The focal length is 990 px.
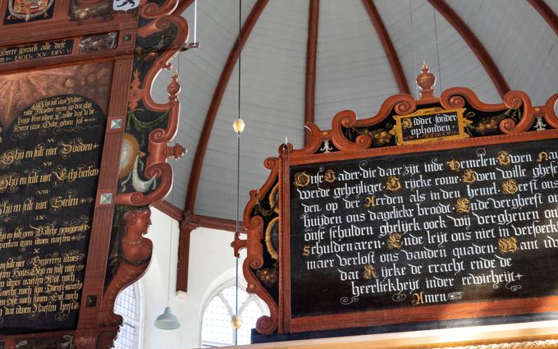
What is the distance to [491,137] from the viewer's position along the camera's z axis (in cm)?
834

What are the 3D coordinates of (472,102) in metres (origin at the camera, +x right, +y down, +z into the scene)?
(1.64, -0.62, 8.54)

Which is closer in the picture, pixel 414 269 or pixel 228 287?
pixel 414 269

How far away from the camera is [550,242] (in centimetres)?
780

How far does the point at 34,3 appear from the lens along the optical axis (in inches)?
383

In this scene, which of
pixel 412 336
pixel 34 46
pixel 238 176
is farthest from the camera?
pixel 238 176

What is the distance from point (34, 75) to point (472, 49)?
432 inches

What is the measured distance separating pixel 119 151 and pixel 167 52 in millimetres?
1073

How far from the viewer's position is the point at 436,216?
319 inches

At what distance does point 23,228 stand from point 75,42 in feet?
6.46

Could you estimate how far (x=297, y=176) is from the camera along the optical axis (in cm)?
849

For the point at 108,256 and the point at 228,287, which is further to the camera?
the point at 228,287

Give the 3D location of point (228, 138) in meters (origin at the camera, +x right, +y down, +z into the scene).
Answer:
(-1.02, -0.73, 20.02)

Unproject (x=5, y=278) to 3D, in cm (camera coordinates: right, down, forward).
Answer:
(-230, 88, 827)

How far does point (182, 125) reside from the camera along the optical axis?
19.5 metres

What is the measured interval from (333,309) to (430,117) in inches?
75.6

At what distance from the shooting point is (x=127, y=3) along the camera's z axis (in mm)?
9530

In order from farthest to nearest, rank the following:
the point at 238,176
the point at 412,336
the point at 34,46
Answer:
the point at 238,176 > the point at 34,46 > the point at 412,336

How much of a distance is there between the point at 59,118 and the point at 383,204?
3.08m

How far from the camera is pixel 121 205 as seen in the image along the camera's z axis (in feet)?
27.6

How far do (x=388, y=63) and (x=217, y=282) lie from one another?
5.49 meters

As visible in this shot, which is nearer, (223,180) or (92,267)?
(92,267)

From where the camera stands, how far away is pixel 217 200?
20.4 meters
